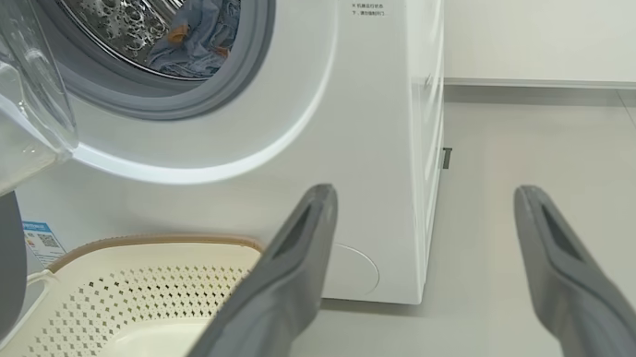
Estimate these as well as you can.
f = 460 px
- Depth to the spot at pixel (346, 106), please.
[a] 44.3 cm
[b] 20.3 cm
[c] 30.0 cm
- [a] 44.3 cm
- Need to know the nearer one: the spot at pixel (139, 169) or the spot at pixel (381, 134).
[a] the spot at pixel (381, 134)
[b] the spot at pixel (139, 169)
- [a] the spot at pixel (381, 134)
- If I'm looking through this camera, how far away is the spot at pixel (199, 307)?
[a] 66.8 cm
[b] 120.0 cm
- [a] 66.8 cm
- Estimate the camera's range to the spot at pixel (29, 208).
[a] 67.6 cm
[b] 103.1 cm
- [a] 67.6 cm
- Please report the distance between the lens and the spot at pixel (290, 172).
[a] 97.3 cm
[b] 51.5 cm
- [b] 51.5 cm
- Camera distance of the spot at pixel (415, 259)?
[a] 54.5 cm
[b] 29.7 cm
- [a] 54.5 cm
- Distance between the spot at pixel (381, 134) and the spot at pixel (346, 106) please
[a] 1.5 cm
[b] 4.4 cm
[c] 2.5 cm
[d] 7.7 cm
- [b] 4.4 cm
